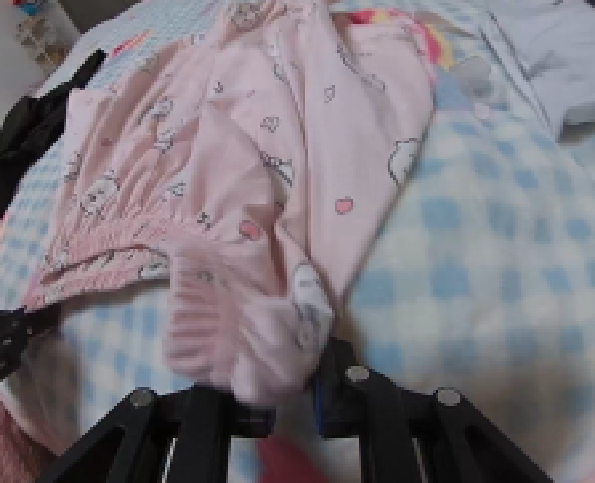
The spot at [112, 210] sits 16.1 cm from the camera.
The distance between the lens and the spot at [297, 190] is 13.9 cm.
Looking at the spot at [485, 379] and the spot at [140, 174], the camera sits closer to the spot at [485, 379].
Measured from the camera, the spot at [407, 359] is 9.3 cm away.
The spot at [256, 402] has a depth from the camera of 6.9 cm.
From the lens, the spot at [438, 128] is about 13.0 cm away.
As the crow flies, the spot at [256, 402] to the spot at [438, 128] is 14.3 cm.
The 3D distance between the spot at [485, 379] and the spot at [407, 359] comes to 3.5 cm.
